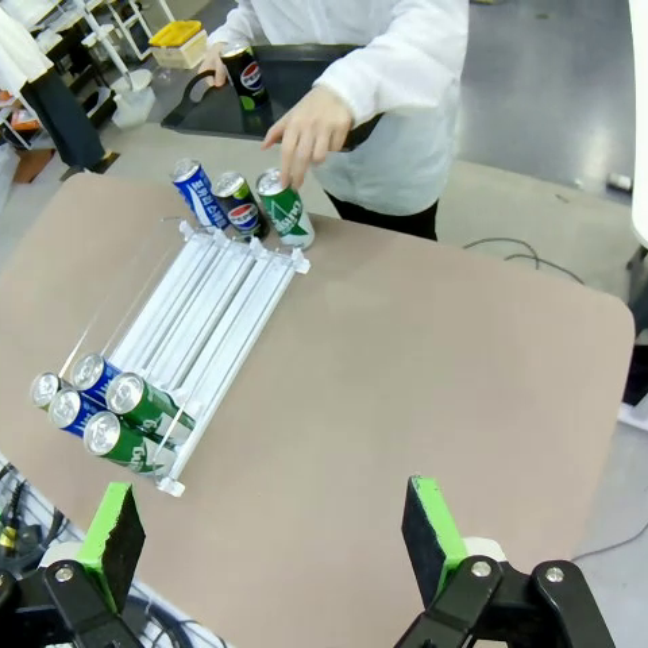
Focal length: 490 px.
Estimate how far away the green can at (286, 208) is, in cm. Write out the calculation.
Real size ≈ 4.9 cm
Opposite edges: (270, 217), (302, 201)
Apparent size = √((302 - 270)² + (217 - 201)²) = 36 px
Distance = focal length × real size / apparent size = 490 × 4.9 / 36 = 66.7 cm
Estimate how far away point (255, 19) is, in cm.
74.6
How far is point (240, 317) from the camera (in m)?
0.704
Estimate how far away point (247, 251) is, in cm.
75.9
